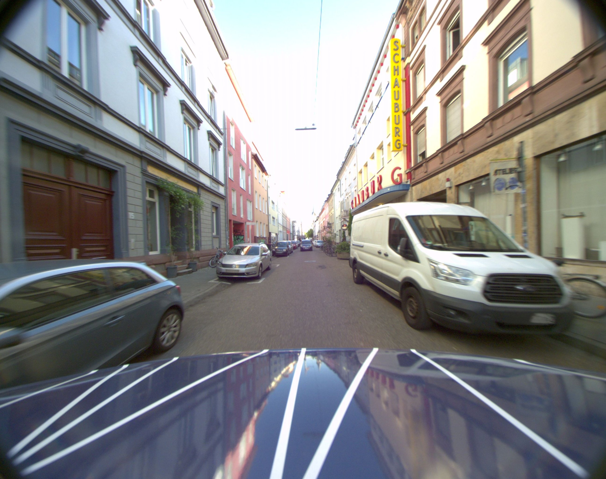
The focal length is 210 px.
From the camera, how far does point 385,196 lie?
13055 mm

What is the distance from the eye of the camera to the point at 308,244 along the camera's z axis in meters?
30.2

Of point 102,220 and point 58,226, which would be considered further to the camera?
point 102,220

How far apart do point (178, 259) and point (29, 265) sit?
5.39 metres

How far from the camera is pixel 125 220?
22.3ft

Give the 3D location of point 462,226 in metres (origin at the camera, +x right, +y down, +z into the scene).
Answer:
(3.01, -0.30, 4.05)

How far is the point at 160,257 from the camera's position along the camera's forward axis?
8591mm

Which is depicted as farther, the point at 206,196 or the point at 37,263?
the point at 206,196

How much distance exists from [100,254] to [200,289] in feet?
9.66

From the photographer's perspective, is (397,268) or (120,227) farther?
(120,227)

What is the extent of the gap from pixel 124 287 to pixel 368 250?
204 inches

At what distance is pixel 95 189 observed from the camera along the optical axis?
6.19m

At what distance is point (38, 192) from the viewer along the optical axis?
479 cm

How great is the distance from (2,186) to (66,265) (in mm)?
2090

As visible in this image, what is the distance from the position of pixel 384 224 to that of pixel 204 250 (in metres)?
10.3

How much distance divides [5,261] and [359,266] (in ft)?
26.2

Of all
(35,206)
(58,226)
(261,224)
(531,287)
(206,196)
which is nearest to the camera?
(531,287)

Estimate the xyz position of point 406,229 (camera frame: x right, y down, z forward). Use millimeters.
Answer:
(2365, -277, 4920)

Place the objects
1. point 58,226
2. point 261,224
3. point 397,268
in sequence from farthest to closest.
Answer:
point 261,224 > point 58,226 > point 397,268

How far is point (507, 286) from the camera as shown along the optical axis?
2696mm

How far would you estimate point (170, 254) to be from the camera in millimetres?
8777

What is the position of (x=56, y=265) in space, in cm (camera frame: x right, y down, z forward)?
(-595, 56, 510)

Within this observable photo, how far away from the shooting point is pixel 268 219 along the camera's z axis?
101 feet
